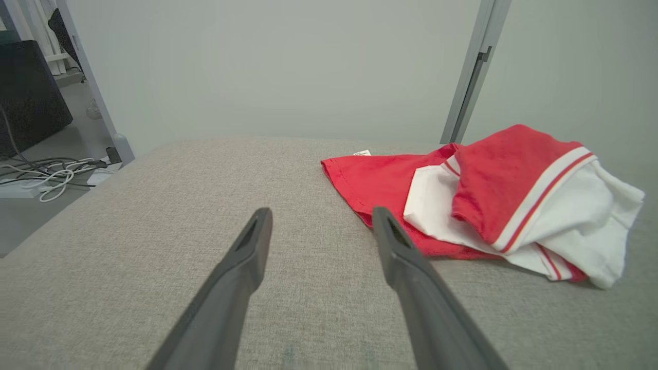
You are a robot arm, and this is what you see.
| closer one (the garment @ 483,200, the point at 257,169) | garment @ 483,200 |
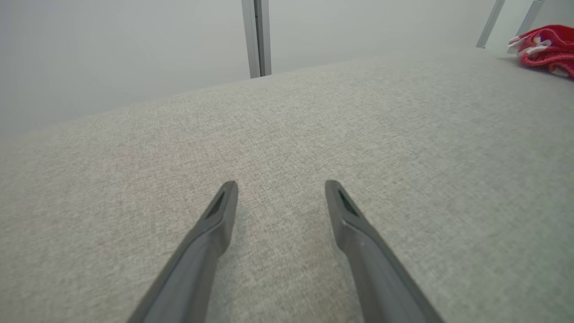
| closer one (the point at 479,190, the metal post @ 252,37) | point at 479,190 |
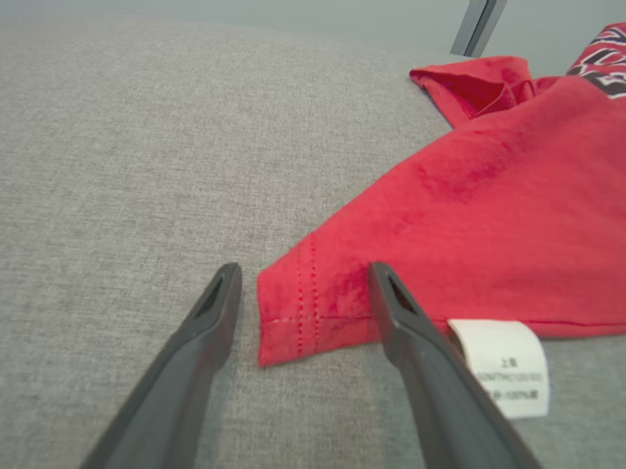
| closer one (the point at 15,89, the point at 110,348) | point at 110,348 |
